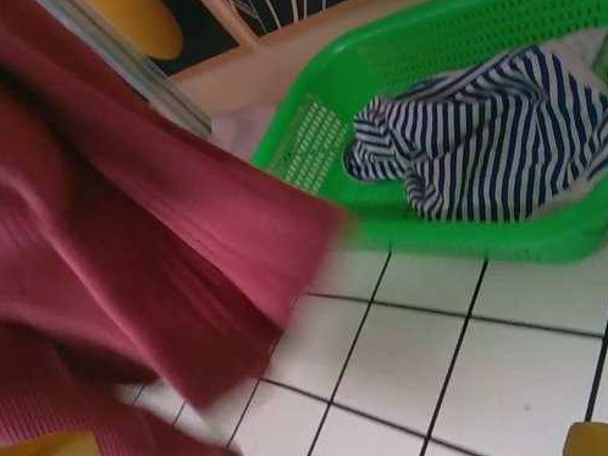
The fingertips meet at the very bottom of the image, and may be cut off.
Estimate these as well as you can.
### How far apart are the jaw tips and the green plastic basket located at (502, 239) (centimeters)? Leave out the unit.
23.6

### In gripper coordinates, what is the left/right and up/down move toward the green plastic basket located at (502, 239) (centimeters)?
11.0 right and 4.0 down

